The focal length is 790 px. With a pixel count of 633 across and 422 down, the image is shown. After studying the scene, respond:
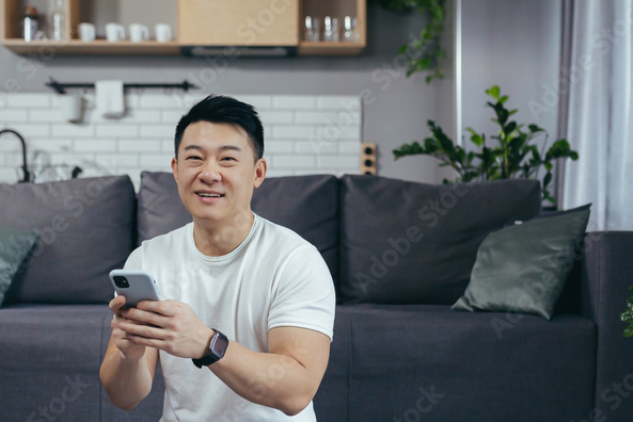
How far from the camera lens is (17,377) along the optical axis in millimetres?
2253

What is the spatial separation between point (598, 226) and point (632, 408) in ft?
5.04

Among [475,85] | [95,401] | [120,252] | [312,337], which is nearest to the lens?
[312,337]

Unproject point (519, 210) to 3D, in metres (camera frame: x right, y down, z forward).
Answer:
(0.73, 0.00, 2.88)

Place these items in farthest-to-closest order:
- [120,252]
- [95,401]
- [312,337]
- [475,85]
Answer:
[475,85]
[120,252]
[95,401]
[312,337]

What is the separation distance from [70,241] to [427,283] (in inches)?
50.3

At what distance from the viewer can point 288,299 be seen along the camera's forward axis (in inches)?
59.1

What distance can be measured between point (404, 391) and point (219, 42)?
283 cm

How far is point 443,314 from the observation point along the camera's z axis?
7.89 ft

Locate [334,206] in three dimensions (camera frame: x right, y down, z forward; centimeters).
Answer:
(7, -2, 294)

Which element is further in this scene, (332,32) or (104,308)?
(332,32)

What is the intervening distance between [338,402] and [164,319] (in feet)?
3.60

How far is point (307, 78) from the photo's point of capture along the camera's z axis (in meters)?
4.99

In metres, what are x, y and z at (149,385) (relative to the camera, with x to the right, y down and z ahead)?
(-0.33, 0.35, 1.56)

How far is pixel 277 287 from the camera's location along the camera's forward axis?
1.54 m

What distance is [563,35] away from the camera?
4303 millimetres

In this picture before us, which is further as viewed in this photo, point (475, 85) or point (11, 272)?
point (475, 85)

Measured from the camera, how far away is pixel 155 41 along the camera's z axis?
4.65 m

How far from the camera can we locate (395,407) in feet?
7.51

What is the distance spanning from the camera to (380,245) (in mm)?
2823

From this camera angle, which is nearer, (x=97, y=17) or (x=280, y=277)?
(x=280, y=277)

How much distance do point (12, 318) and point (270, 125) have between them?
2820 mm

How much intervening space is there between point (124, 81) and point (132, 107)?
169 millimetres
